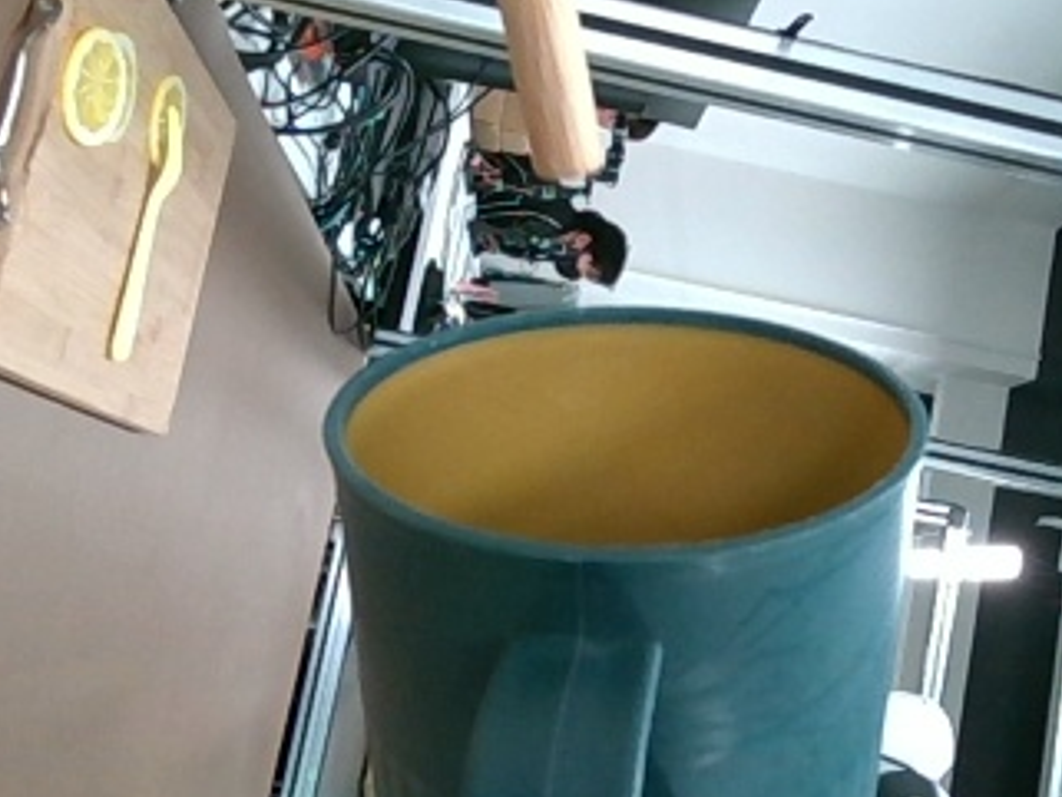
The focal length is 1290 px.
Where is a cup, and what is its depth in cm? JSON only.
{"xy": [709, 692], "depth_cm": 14.6}
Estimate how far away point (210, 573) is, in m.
1.217
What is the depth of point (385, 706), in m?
0.163
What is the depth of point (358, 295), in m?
1.753
